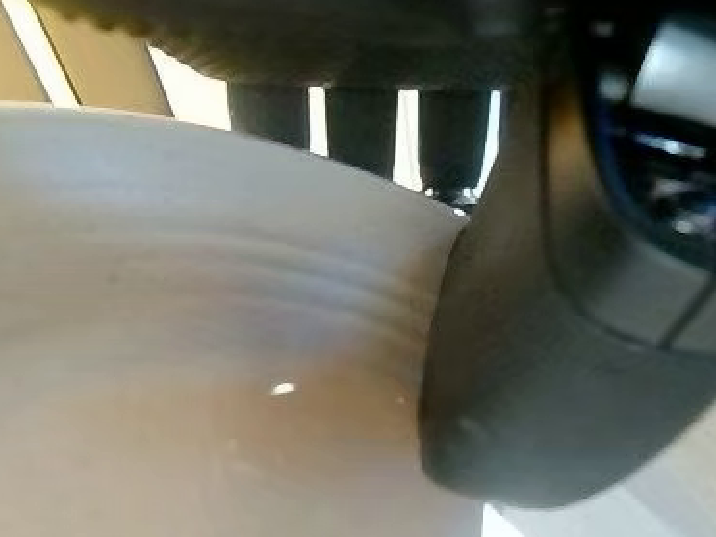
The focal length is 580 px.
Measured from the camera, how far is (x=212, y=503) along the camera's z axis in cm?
9.2

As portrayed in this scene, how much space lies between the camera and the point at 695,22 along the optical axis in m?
0.040

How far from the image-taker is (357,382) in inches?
3.62

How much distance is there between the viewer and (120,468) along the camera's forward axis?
0.090 meters

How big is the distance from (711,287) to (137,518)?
0.271ft

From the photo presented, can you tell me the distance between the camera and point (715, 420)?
0.253 ft

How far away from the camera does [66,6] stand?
0.064 m

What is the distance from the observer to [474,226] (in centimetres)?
6.4

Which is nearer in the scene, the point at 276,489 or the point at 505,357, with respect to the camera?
the point at 505,357

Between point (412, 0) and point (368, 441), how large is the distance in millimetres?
64

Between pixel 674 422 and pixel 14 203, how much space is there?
81 mm

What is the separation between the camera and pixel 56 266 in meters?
0.086

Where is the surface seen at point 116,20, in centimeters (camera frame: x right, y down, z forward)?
(-2.6, -2.7, 6.6)

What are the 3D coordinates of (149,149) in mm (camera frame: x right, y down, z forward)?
(-26, -15, 79)

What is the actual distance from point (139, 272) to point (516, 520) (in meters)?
0.068

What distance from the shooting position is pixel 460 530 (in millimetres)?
91

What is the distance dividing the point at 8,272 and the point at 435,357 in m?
0.058

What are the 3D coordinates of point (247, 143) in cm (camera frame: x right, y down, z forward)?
(-1.4, -1.6, 7.9)

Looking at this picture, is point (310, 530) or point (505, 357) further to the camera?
point (310, 530)

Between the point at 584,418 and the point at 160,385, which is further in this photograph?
the point at 160,385

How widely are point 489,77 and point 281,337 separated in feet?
0.161
